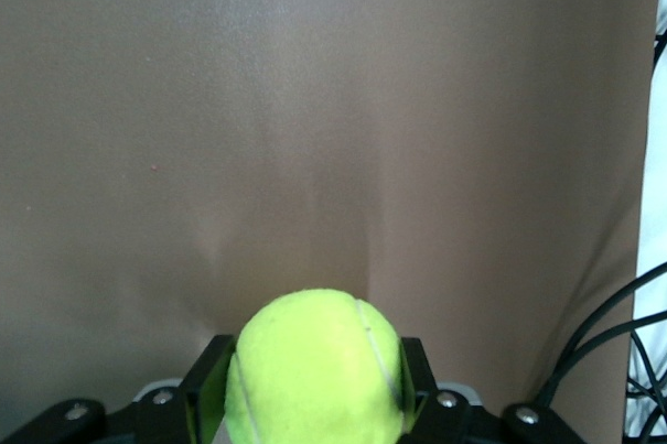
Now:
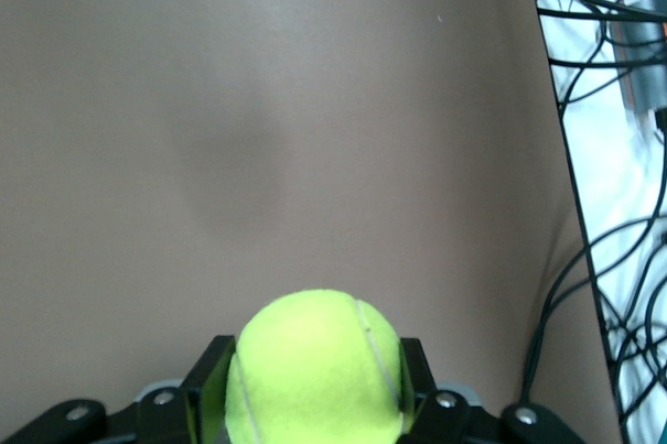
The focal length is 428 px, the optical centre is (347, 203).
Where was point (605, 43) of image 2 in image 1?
out of view
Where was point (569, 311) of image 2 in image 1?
[598, 360]
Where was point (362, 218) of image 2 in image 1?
[309, 130]
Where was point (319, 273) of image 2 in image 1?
[201, 215]
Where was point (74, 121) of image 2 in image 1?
out of view
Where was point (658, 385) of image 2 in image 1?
out of view
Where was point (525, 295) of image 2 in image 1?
[544, 326]
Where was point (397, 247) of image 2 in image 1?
[362, 199]
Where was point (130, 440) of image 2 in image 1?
on the gripper
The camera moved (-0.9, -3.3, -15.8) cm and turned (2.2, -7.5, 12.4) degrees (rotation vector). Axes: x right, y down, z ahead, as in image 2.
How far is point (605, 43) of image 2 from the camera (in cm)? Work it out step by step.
Same point in image 1: out of view, so can't triangulate
Depth by eye ~ 37.2 cm
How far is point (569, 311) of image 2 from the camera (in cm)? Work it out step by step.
Same point in image 1: (598, 360)
Lens distortion: small
With the camera's turn undone = (598, 360) rotated by (-2.2, 7.5, -12.4) degrees = (718, 324)
Shift in x = 718 - 569 = 149 px
Pixels from centre = 718 - 347 = 371 px
Depth = (focal length * move right - pixels from centre * move ahead) / shift = (428 * (-0.9) - 371 * (-15.8)) / 149 = (-385.2 - (-5861.8)) / 149 = 5476.6 / 149 = 36.8 cm
